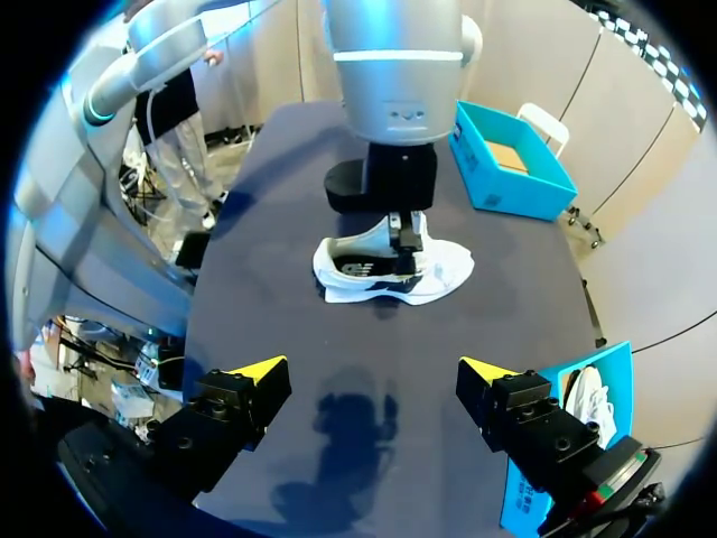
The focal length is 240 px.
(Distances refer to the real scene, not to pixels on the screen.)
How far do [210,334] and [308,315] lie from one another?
0.698ft

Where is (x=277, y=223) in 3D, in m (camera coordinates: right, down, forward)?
(-0.216, -0.116, 0.486)

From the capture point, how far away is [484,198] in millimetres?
505

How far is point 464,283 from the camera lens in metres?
0.45

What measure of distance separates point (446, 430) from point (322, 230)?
461mm

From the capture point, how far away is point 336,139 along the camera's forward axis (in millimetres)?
630

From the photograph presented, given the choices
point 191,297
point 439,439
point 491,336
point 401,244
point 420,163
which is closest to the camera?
point 420,163

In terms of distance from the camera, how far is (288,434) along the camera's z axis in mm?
315

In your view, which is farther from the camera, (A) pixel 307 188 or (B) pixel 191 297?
(B) pixel 191 297

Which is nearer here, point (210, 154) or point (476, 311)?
point (476, 311)

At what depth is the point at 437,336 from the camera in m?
0.41

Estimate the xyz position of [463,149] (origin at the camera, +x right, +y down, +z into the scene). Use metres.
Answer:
(0.251, -0.356, 0.564)

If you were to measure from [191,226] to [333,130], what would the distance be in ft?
4.63

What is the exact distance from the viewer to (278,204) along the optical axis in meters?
0.51

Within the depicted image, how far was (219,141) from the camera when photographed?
1.81 meters

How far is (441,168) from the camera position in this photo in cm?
59.9

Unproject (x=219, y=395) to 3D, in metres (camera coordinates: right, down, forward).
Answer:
(-0.055, 0.042, 0.063)

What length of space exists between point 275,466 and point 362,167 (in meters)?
0.48

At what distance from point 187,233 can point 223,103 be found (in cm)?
165.7

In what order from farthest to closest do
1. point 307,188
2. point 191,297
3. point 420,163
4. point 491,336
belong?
point 191,297 → point 307,188 → point 491,336 → point 420,163

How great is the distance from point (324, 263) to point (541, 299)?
48.3 centimetres

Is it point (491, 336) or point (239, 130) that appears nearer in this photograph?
point (491, 336)

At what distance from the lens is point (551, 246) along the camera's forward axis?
521 mm
